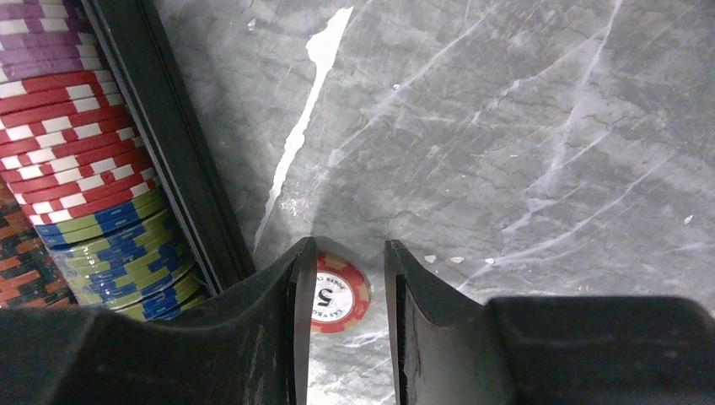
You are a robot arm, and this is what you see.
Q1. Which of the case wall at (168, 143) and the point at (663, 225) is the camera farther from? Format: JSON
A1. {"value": "point at (663, 225)"}

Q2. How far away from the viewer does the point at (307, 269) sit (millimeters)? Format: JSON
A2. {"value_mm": 121}

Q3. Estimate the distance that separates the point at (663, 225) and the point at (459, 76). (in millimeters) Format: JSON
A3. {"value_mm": 99}

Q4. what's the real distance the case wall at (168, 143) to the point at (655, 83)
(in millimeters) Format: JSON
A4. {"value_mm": 158}

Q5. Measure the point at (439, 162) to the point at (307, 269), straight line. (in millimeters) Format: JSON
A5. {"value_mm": 62}

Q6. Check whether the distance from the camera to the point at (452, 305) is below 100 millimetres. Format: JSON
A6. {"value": true}

